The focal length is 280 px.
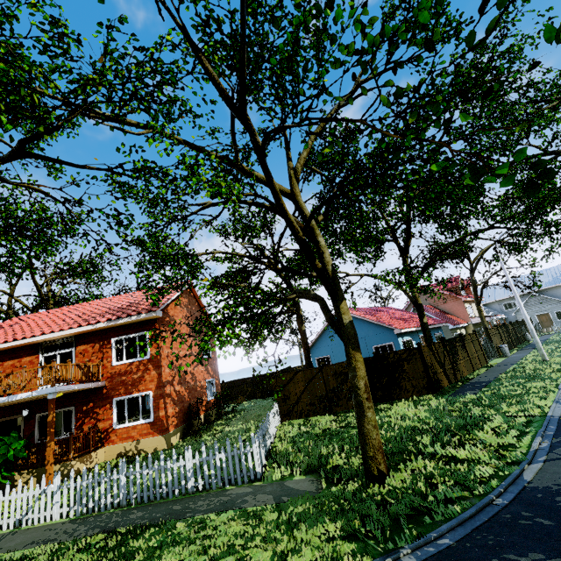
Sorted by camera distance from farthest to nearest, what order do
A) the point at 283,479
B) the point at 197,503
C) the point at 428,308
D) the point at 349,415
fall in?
1. the point at 428,308
2. the point at 349,415
3. the point at 283,479
4. the point at 197,503

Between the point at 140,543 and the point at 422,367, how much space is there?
45.3 feet

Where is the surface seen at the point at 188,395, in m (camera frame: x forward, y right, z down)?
(16.83, -5.55, 6.92)

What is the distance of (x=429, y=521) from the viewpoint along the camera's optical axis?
4.95m

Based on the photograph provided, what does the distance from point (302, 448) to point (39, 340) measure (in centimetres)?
1465

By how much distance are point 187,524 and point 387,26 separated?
9184 millimetres

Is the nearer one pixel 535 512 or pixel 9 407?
pixel 535 512

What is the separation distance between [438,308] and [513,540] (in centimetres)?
3738

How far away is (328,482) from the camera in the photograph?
23.5 feet

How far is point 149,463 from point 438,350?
15.4 metres

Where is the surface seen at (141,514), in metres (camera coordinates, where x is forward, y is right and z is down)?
(7.23, -3.58, 6.05)

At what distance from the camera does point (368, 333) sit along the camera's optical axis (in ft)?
82.4

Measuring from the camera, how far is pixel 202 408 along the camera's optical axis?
1870 centimetres

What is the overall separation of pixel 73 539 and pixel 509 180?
1035 cm

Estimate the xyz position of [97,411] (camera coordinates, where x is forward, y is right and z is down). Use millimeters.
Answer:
(13953, -9091, 6519)

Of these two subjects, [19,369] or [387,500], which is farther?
[19,369]

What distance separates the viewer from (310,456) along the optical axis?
8.23 m

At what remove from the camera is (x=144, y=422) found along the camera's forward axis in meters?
13.6

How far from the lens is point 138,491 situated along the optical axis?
26.4 ft

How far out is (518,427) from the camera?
815cm

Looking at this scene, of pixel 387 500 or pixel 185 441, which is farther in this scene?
pixel 185 441

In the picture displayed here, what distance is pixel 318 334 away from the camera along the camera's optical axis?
29078 millimetres

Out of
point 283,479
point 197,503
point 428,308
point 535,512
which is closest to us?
point 535,512
